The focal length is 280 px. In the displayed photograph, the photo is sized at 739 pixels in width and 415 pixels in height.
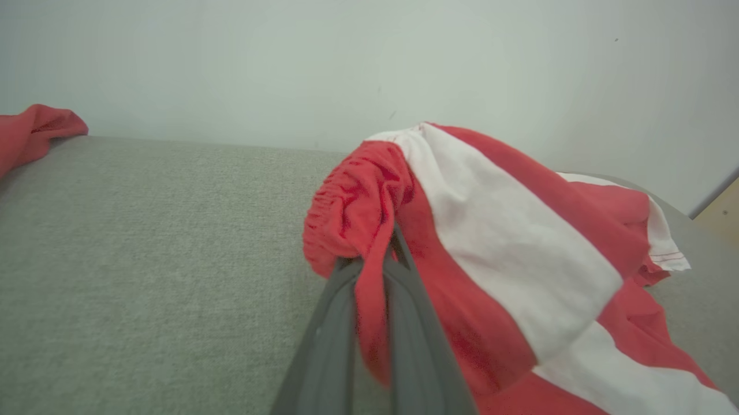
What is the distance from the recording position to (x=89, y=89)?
33.5 cm

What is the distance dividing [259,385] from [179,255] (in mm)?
88

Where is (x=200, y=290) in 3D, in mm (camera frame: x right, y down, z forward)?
(-89, 37, 141)

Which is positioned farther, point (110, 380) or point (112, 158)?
point (112, 158)

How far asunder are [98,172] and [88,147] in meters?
0.050

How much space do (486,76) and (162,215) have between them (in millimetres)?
494

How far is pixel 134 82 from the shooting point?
346mm

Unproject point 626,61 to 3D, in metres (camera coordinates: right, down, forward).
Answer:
(0.481, -0.302, 0.501)

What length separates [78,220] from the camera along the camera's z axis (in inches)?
6.11

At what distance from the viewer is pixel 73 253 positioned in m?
0.139

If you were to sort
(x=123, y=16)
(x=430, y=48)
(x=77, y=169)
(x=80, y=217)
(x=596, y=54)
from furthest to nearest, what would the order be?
1. (x=596, y=54)
2. (x=430, y=48)
3. (x=123, y=16)
4. (x=77, y=169)
5. (x=80, y=217)

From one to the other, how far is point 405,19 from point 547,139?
388 mm

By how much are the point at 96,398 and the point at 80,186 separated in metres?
0.153

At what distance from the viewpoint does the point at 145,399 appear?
103 millimetres

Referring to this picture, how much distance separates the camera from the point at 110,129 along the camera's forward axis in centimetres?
37.1

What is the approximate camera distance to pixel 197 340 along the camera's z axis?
12.3 cm

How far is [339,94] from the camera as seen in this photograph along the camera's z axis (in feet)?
1.378

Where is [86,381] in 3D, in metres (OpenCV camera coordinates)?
(-0.113, 0.064, 0.101)

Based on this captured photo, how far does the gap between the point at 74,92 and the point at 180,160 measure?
271mm

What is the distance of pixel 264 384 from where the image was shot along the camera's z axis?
118 mm

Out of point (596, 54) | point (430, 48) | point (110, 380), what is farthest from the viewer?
point (596, 54)

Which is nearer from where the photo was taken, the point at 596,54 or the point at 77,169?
the point at 77,169
